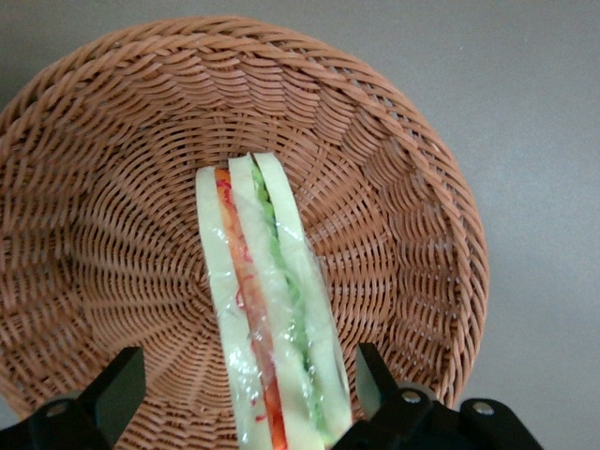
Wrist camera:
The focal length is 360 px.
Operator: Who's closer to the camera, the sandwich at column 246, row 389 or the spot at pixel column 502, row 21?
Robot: The sandwich at column 246, row 389, it seems.
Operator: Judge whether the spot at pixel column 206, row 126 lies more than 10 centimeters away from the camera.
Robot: yes
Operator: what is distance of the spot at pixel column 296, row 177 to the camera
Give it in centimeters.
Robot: Depth: 22.1 centimeters.
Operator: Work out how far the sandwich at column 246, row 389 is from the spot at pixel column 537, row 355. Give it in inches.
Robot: About 9.0 inches.
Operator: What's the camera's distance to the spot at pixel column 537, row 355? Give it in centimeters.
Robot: 26.3 centimeters or so.
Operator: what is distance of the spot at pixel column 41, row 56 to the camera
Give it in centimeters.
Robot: 22.6 centimeters from the camera.
